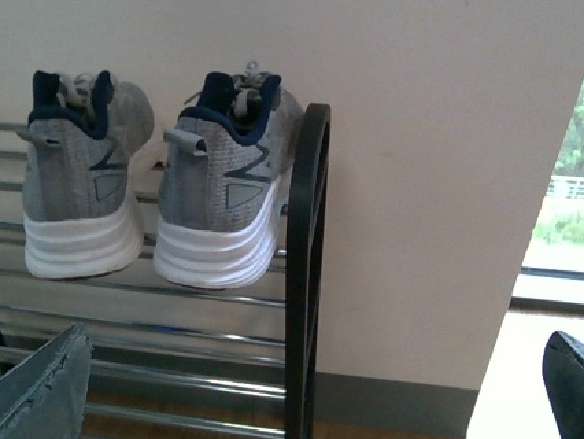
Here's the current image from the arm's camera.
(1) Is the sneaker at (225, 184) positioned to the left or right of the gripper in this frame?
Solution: Left.
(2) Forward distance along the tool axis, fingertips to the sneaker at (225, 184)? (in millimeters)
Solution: 237 millimeters.
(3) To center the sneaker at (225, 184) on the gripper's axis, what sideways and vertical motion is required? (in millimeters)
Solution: 39 millimeters to the left, 84 millimeters down.
